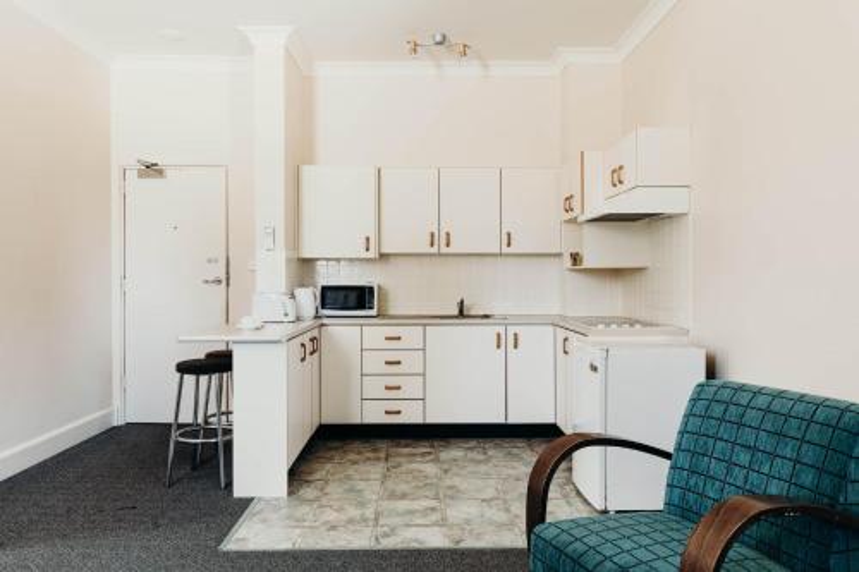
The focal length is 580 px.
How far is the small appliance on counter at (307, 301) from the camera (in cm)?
409.4
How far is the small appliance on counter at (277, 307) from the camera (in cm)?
376.6
